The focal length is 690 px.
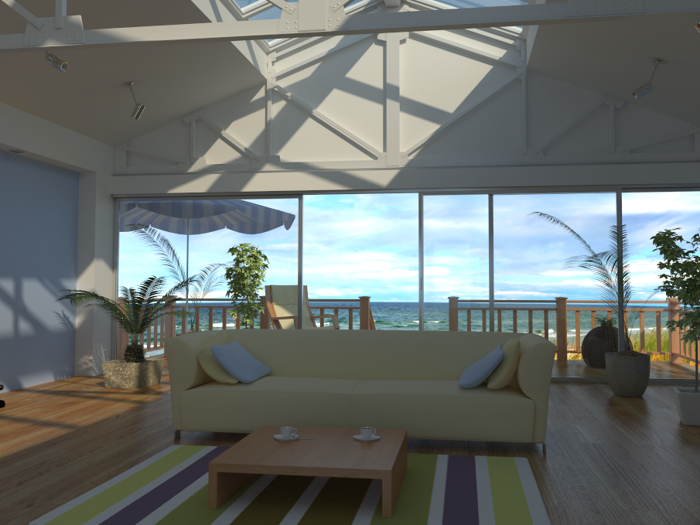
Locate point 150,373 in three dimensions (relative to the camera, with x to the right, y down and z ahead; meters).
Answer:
(-1.92, 1.07, 6.67)

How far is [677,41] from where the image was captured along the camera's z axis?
523 cm

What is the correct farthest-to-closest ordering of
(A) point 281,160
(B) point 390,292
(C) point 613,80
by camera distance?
(B) point 390,292 → (A) point 281,160 → (C) point 613,80

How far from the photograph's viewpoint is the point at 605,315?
692 centimetres

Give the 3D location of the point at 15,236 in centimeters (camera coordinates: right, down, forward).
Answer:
(-312, -24, 646)

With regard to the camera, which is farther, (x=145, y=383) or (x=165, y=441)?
(x=145, y=383)

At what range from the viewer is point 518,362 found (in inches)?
162

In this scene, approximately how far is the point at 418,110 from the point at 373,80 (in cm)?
59

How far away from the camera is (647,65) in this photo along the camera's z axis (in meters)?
5.87

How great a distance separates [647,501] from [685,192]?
4.63m

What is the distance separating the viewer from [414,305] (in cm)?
1382

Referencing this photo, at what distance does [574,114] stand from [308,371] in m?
4.13

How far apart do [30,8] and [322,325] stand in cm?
565

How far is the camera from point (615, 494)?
10.6 ft

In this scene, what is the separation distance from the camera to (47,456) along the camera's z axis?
397 cm

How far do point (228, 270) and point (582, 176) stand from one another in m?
3.74

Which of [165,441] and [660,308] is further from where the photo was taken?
[660,308]

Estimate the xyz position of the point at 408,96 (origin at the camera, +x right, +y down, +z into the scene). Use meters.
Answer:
(0.63, -1.79, 7.35)

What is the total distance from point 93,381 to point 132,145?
8.77 ft

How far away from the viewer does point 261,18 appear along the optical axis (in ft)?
22.4

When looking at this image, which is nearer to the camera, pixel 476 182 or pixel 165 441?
pixel 165 441

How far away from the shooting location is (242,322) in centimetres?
696

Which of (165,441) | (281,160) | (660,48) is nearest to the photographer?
(165,441)
